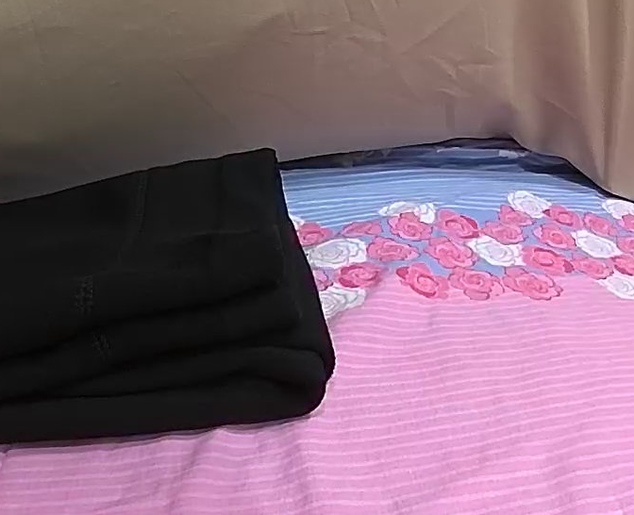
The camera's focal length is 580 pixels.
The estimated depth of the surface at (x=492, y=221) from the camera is 15.9 inches.
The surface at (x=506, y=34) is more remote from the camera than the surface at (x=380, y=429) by 7.1 inches.
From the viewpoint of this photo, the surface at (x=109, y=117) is 15.6 inches away.
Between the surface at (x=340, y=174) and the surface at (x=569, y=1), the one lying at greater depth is the surface at (x=340, y=174).
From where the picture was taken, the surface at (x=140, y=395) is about 8.4 inches away.
